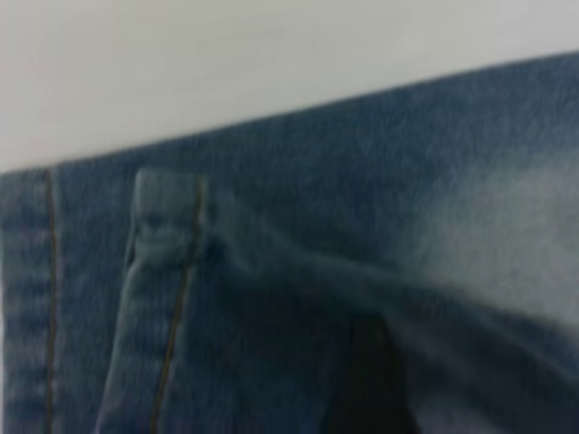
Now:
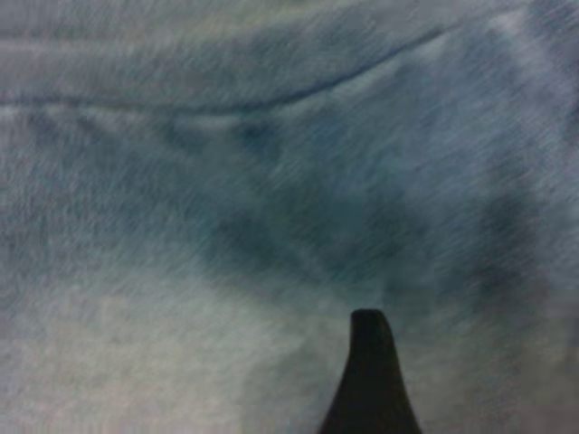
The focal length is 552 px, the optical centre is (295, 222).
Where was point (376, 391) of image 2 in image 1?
on the gripper
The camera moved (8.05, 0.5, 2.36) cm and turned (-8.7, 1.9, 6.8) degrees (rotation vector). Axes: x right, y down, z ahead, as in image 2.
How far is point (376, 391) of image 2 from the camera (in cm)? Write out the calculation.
Match in image 1: it moves with the camera, so can't triangulate
Estimated depth ~ 9.2 cm
